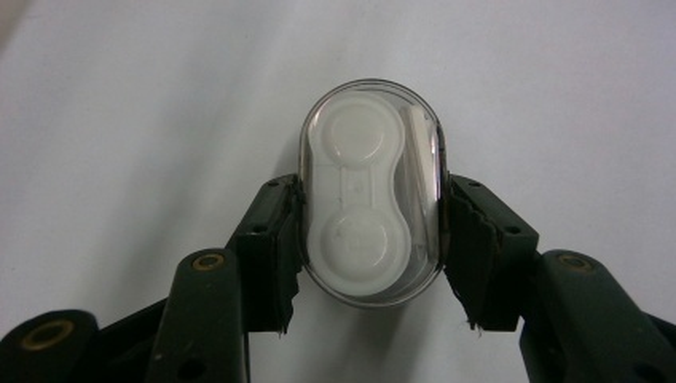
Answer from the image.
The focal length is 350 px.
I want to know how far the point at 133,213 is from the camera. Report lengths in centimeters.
Approximately 13cm.
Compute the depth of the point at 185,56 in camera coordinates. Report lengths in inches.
Maybe 5in.
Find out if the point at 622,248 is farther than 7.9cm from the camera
yes
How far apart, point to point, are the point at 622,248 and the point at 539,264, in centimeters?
It's about 8cm.
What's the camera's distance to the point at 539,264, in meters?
The point at 539,264 sits about 0.07m away.
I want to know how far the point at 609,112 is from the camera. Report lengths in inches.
Roughly 5in.
